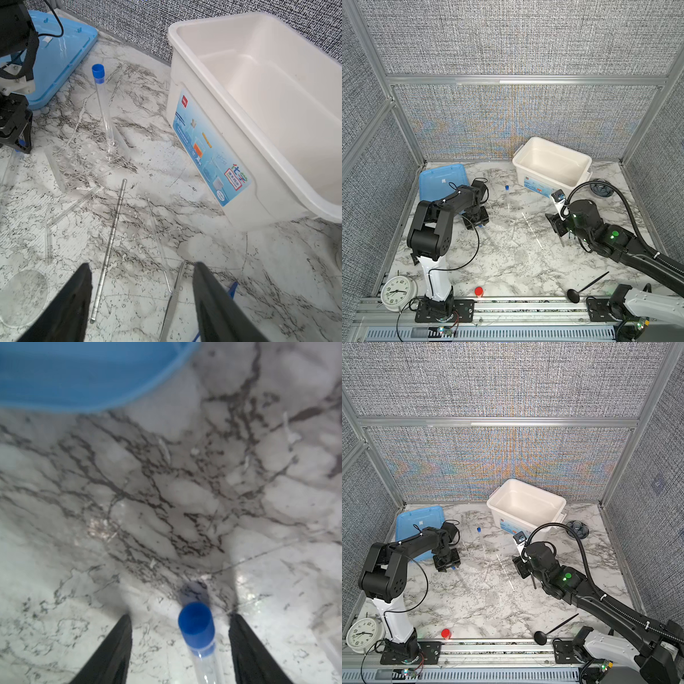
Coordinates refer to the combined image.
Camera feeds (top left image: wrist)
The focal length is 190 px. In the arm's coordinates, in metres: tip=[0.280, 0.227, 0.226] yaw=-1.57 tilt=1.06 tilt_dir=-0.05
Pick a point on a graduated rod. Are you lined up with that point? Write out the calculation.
Graduated rod: at (110, 242)
Going straight down, the gripper lands at: (126, 291)
Offset right in the image: about -0.026 m
Offset up in the image: about 0.060 m
Image right, in the arm's axes = (cos(yaw), sin(yaw)) = (cos(-1.57), sin(-1.57)) = (0.001, -1.000)
Image up, in the arm's axes = (-sin(yaw), cos(yaw)) = (1.000, 0.001)
Move = offset right * image right + offset up * image up = -0.026 * (0.001, -1.000) + 0.060 * (1.000, 0.001) = (0.060, 0.026) m
Target = tip + move = (0.280, 0.227) + (0.060, 0.026) = (0.340, 0.253) m
Length of the move = sqrt(0.060^2 + 0.026^2) = 0.065 m
Lined up (within 0.02 m)? 0.065 >= 0.02, so no
